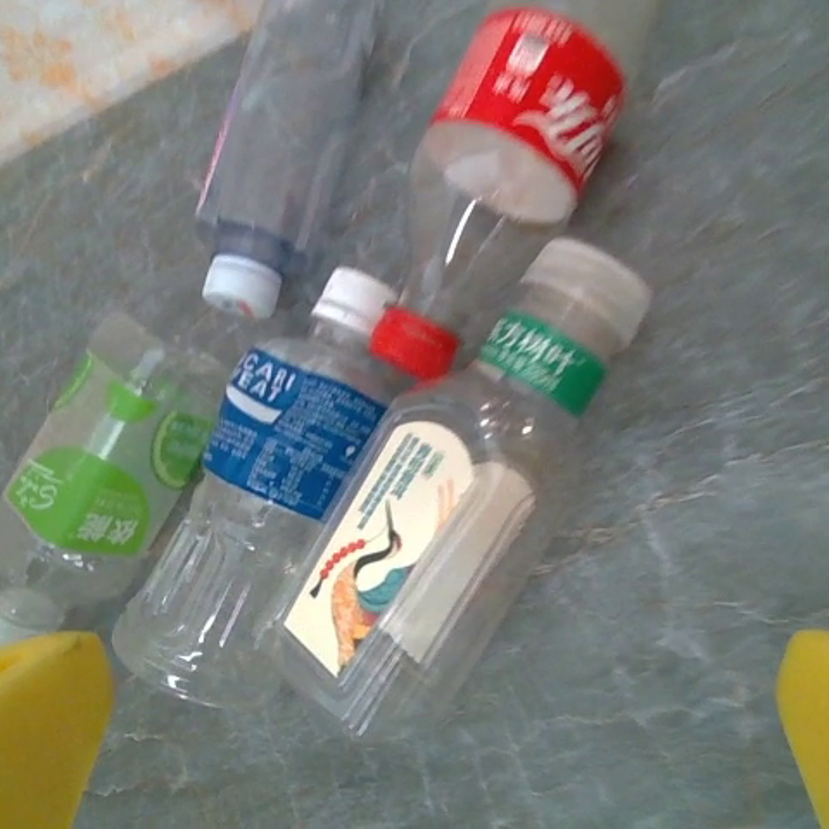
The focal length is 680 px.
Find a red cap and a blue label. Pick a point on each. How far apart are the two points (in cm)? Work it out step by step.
Red cap: at (408, 341), depth ≈ 23.5 cm
Blue label: at (292, 430), depth ≈ 22.7 cm
Offset in the image plane ≈ 4.9 cm
Depth offset = 23.5 - 22.7 = 0.8 cm
Distance = √(offset in the image plane² + depth offset²) = √(4.9² + 0.8²) = 5.0 cm
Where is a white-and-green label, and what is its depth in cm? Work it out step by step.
Location: (527, 349)
Edge pixels: (493, 330), (596, 389)
Size in the image = √((596 - 493)² + (389 - 330)²) = 119 px
Physical size ≈ 3.7 cm
Depth = focal length × physical size / size in the image = 680 × 3.7 / 119 = 21.1 cm
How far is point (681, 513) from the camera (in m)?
0.22
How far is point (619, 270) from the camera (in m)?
0.20
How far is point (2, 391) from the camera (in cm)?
42.3
